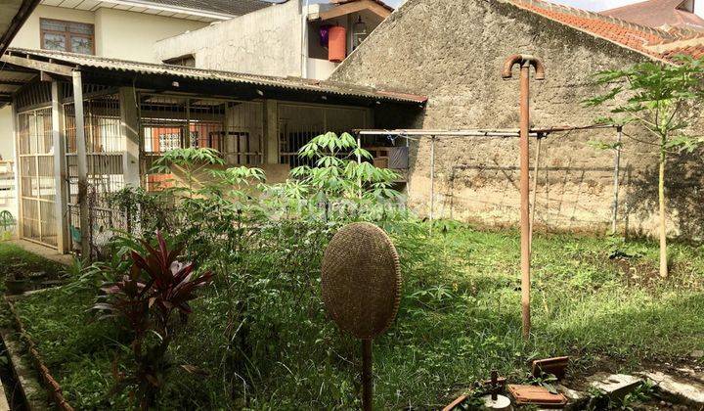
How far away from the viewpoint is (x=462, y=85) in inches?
431

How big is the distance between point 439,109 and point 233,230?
845cm

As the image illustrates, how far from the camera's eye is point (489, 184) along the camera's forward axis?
1071cm

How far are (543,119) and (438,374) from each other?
292 inches

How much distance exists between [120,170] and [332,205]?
5577 millimetres

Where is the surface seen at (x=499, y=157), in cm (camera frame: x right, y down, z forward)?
(297, -98, 1052)

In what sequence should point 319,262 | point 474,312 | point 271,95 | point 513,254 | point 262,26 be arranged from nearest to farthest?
point 319,262 < point 474,312 < point 513,254 < point 271,95 < point 262,26

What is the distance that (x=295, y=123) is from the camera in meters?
11.3

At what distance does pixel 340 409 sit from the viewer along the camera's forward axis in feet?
10.1

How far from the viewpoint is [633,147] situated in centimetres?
866

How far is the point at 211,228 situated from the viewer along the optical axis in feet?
12.6

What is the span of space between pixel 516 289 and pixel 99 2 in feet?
57.3

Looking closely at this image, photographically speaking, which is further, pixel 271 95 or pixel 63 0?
pixel 63 0

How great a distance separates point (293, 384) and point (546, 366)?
1697 millimetres

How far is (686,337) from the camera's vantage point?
4.52 metres

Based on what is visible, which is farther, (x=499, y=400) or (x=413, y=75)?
(x=413, y=75)

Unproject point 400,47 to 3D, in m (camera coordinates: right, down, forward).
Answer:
(1.12, -3.67, 12.09)

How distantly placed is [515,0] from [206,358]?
9.70 m

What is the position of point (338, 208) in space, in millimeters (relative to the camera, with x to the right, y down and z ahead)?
(-106, 28, 4195)

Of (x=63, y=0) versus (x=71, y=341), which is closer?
(x=71, y=341)

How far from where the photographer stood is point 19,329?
491 centimetres

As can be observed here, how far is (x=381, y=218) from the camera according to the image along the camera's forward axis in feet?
13.6

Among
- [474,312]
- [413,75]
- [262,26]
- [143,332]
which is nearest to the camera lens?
[143,332]
